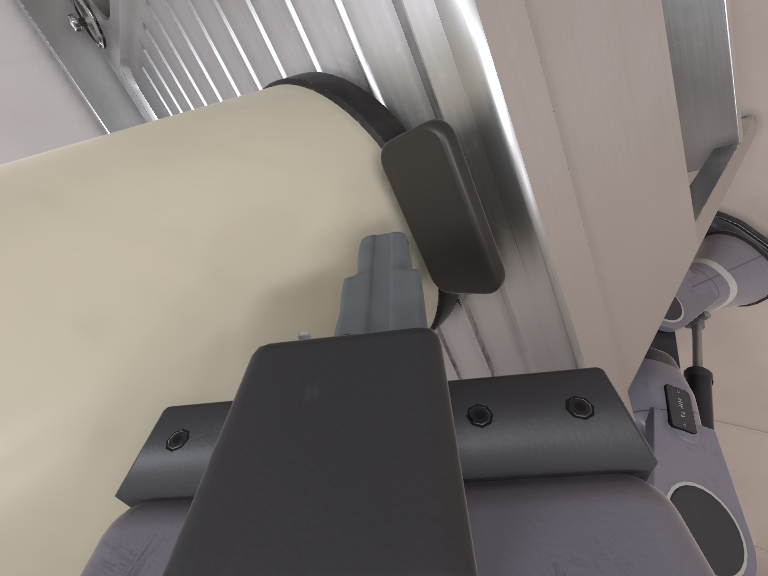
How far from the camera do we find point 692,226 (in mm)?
390

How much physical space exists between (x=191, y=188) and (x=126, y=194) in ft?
0.083

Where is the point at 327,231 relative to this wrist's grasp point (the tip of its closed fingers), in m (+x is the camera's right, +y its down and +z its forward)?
(-0.031, -0.017, 0.027)

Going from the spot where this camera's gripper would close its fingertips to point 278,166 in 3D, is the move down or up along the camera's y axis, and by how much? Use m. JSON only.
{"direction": "up", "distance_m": 0.051}

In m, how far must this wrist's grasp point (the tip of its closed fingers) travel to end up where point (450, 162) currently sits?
0.055

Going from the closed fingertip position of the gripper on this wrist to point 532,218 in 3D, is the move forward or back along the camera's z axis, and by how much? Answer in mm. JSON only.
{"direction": "forward", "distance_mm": 36}

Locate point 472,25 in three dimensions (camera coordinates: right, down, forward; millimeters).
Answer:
(41, -120, 162)

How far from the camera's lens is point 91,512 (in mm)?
129

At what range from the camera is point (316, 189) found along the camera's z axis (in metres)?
0.187

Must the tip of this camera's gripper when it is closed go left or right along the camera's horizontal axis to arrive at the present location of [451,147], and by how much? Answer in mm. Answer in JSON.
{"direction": "right", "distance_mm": 29}

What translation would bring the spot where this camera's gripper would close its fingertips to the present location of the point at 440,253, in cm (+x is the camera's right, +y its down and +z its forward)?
(3.0, -0.7, 4.4)

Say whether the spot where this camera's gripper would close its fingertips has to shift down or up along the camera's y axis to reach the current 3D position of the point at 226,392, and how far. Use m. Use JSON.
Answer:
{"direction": "down", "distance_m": 0.058}

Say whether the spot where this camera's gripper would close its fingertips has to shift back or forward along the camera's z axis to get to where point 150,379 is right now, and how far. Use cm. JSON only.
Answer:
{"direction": "back", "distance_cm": 2.0}

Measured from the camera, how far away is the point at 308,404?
0.048m

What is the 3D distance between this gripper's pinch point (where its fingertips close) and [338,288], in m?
0.041

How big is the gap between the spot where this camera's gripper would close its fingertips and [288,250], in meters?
0.051

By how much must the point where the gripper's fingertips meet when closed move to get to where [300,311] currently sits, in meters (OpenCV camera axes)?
(-0.043, 0.024, 0.017)

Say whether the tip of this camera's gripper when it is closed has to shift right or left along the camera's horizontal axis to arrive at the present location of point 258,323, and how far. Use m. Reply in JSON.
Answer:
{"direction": "left", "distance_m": 0.059}

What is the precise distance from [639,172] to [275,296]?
0.310 metres

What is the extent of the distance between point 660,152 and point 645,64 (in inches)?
3.02
